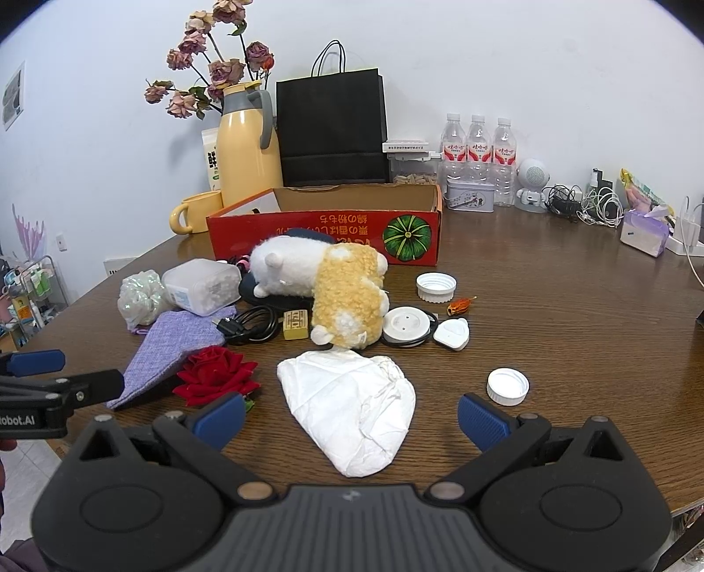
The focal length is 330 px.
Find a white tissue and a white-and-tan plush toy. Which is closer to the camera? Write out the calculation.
White tissue: at (355, 404), depth ≈ 19.8 cm
White-and-tan plush toy: at (350, 304), depth ≈ 23.6 cm
Comparison: 19.8 < 23.6
Answer: white tissue
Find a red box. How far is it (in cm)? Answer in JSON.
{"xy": [397, 219], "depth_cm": 37.5}
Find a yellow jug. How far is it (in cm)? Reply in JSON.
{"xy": [247, 144], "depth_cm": 56.8}
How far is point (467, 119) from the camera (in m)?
0.670
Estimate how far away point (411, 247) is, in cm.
39.0
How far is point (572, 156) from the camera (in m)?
0.641
